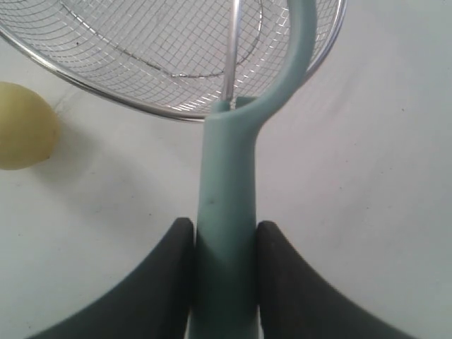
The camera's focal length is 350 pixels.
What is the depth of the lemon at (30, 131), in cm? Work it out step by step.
True size: about 5.1 cm
Opposite edges: (30, 90), (30, 165)
Size in pixels = 165 - 90 = 75 px
Depth = focal length * true size / size in pixels = 350 * 5.1 / 75 = 23.8 cm
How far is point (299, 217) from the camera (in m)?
0.276
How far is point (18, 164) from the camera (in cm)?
22.8
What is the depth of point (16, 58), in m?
0.275
